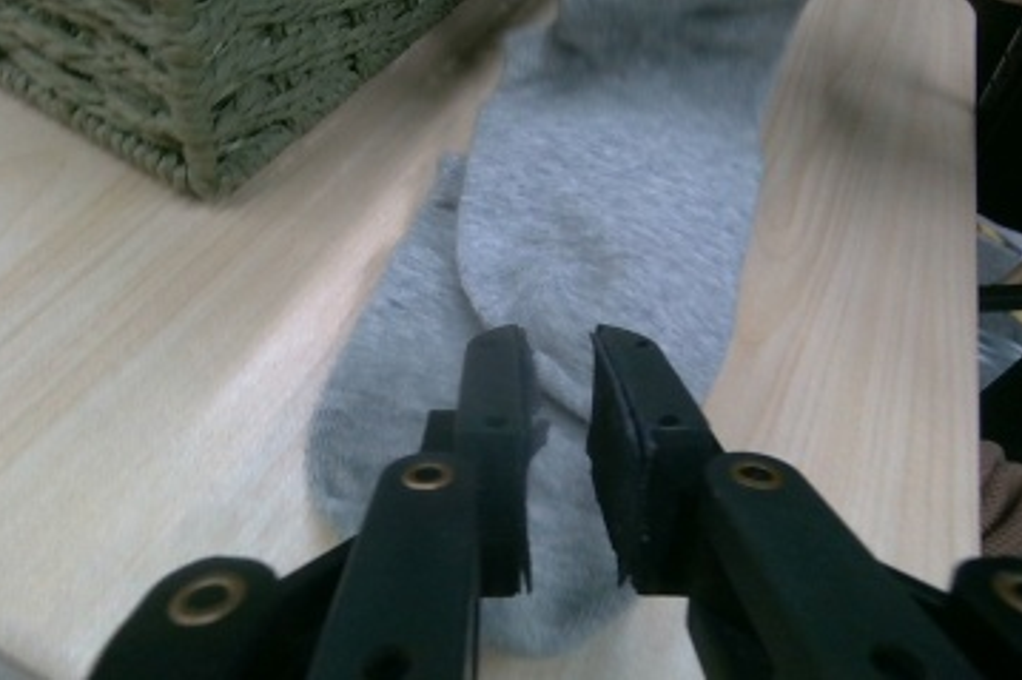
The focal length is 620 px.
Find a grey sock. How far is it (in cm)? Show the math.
Position in the image: (613, 160)
Endpoints: (470, 157), (748, 219)
Size in pixels = sqrt((748 - 470)**2 + (219 - 157)**2) = 285 px
True size ~ 8.3 cm
Distance = focal length * true size / size in pixels = 620 * 8.3 / 285 = 18.1 cm
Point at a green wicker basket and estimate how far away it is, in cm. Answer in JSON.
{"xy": [189, 78], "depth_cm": 11.3}
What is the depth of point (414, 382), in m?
0.117
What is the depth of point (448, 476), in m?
0.068
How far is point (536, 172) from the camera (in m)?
0.167
